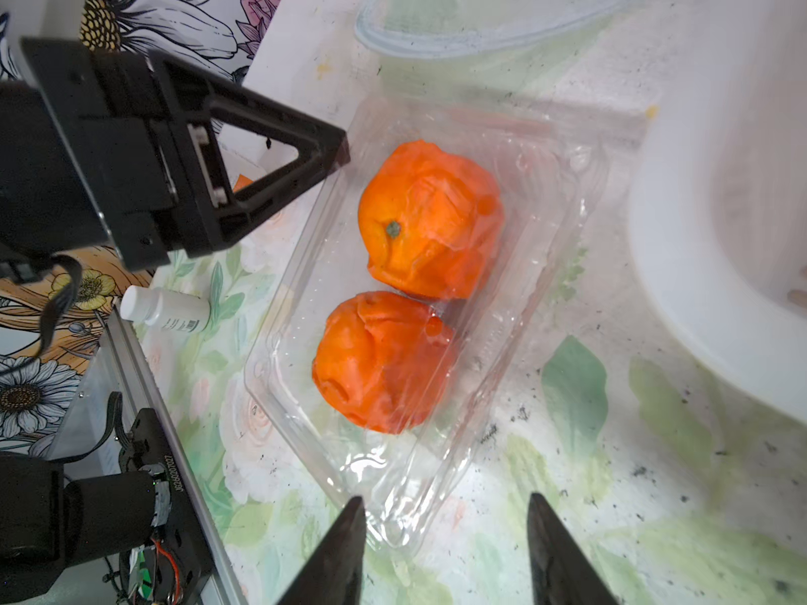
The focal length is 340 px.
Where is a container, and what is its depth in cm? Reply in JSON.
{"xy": [548, 162], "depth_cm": 19.1}
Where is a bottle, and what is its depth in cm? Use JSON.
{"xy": [177, 311], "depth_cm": 31.9}
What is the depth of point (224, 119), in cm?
15.0
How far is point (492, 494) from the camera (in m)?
0.176
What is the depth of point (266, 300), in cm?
30.0
